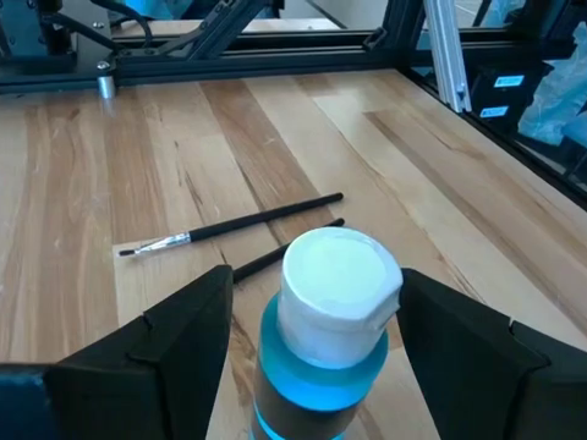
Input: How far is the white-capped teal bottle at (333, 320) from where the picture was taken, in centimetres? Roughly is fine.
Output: The camera is 8 centimetres from the white-capped teal bottle at (333, 320).
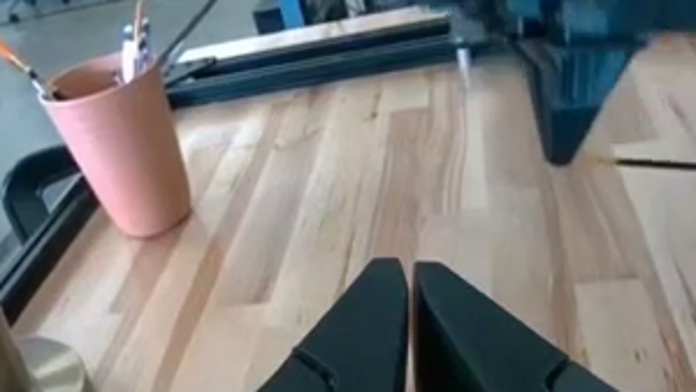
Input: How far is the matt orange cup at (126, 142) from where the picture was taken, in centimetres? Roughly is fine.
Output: The camera is 52 centimetres from the matt orange cup at (126, 142).
